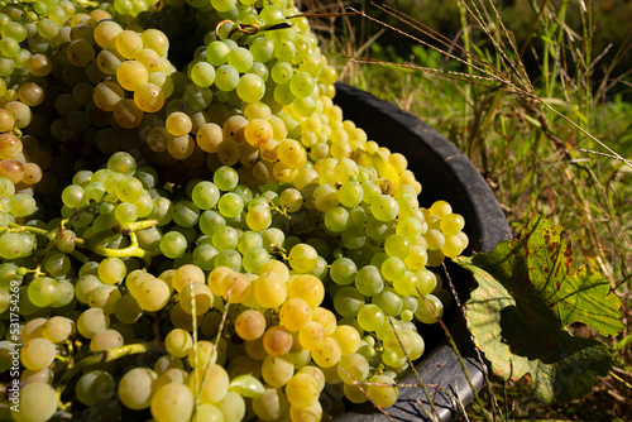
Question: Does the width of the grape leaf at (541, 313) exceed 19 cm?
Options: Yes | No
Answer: No

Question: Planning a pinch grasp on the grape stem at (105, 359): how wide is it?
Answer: 0.4 cm

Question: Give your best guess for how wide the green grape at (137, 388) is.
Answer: 1.5 cm

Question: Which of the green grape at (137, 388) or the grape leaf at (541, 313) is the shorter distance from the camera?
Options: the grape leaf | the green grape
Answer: the green grape

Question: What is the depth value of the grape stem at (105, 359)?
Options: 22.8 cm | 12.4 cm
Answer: 22.8 cm

